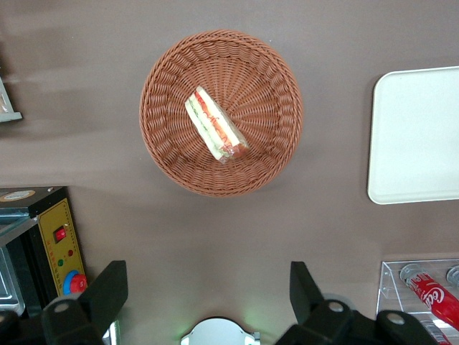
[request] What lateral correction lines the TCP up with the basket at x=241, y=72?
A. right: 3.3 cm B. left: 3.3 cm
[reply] A
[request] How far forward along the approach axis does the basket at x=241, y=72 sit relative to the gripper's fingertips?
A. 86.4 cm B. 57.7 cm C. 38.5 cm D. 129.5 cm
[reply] C
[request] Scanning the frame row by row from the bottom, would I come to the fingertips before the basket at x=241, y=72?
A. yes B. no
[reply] A
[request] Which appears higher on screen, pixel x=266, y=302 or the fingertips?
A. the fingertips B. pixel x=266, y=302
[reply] A
